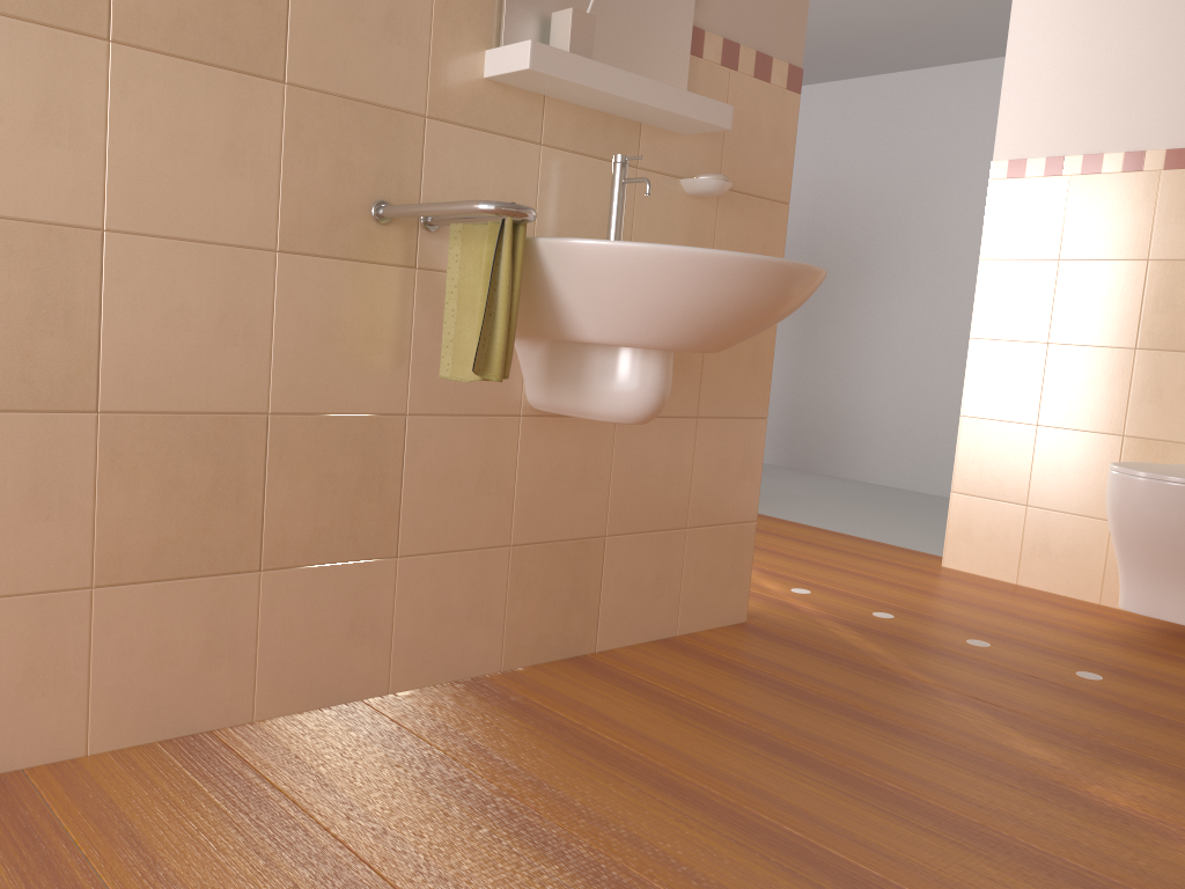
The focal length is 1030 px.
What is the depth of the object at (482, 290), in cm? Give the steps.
Edges: (489, 221), (478, 380)
True size ≈ 27.3 cm
Size in pixels = sqrt((489 - 478)^2 + (380 - 221)^2) = 159 px
Depth = focal length * true size / size in pixels = 1030 * 27.3 / 159 = 176.8 cm
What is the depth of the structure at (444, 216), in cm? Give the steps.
Edges: (372, 216), (536, 217)
True size ≈ 27.4 cm
Size in pixels = sqrt((536 - 372)^2 + (217 - 216)^2) = 164 px
Depth = focal length * true size / size in pixels = 1030 * 27.4 / 164 = 172.1 cm
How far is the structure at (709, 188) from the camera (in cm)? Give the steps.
Edges: (681, 185), (732, 185)
True size ≈ 11.2 cm
Size in pixels = 732 - 681 = 51 px
Depth = focal length * true size / size in pixels = 1030 * 11.2 / 51 = 226.2 cm
